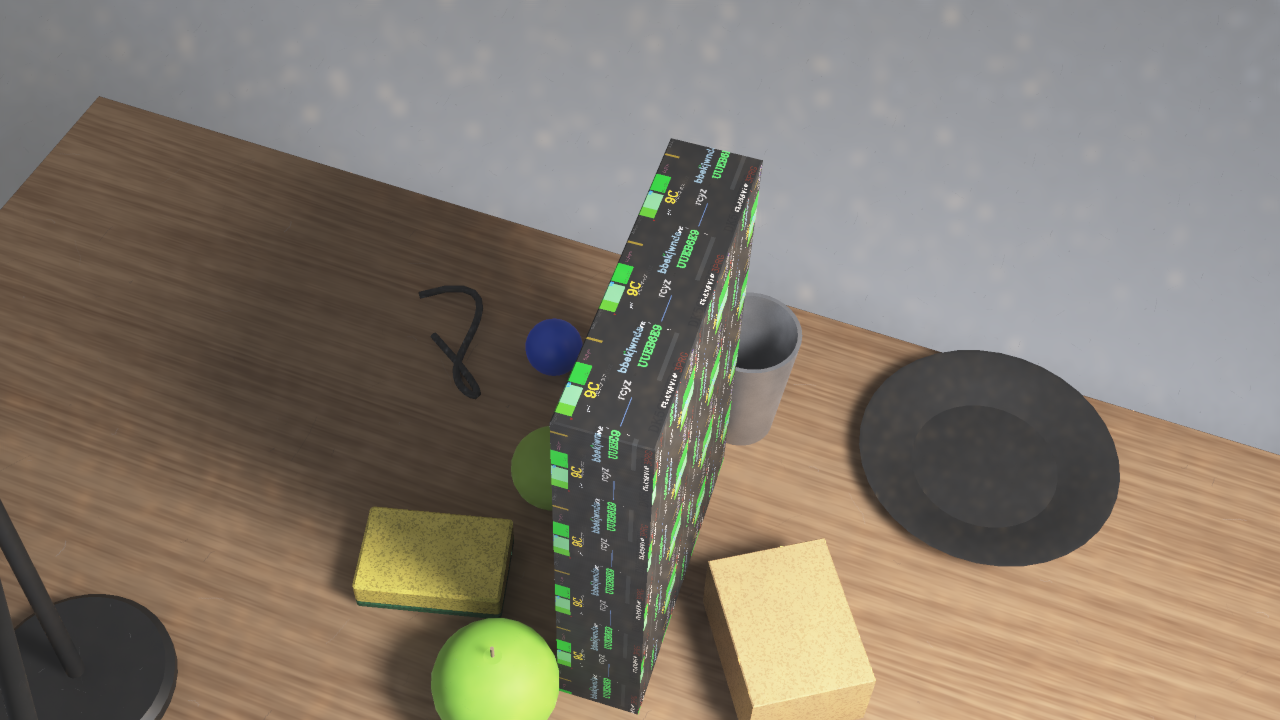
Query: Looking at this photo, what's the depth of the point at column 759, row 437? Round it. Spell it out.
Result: forty-four inches
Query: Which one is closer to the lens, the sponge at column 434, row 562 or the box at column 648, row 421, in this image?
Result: the box
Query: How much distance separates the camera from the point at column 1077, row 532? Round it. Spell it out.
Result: forty-two inches
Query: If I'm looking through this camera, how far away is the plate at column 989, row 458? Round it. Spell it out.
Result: forty-four inches
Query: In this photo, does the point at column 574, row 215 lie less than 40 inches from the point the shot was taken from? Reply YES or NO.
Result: NO
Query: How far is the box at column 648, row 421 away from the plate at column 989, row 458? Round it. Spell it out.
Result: seventeen inches
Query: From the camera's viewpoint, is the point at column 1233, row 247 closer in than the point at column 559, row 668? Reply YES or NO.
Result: NO
